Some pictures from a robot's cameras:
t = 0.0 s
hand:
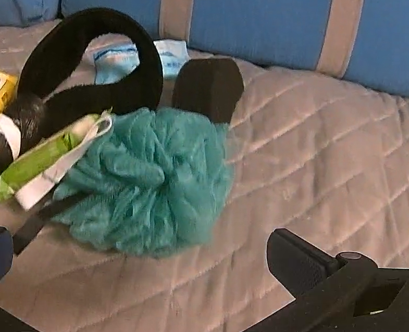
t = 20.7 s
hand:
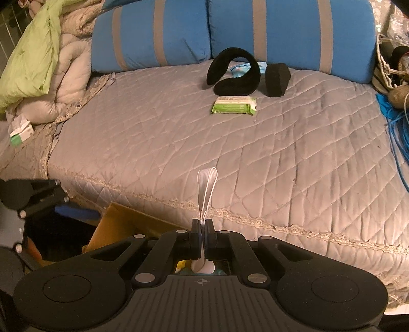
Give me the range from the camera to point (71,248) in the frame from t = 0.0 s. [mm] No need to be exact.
282 mm
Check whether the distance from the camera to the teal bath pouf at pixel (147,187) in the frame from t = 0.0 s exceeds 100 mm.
yes
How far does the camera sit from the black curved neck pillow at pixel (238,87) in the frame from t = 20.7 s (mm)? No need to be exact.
472 mm
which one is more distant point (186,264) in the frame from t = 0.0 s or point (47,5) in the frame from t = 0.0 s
point (47,5) in the frame from t = 0.0 s
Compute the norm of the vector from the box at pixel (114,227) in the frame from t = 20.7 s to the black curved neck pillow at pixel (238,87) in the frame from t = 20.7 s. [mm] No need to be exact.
450 mm
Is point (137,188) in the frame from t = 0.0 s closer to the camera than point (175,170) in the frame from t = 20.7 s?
yes
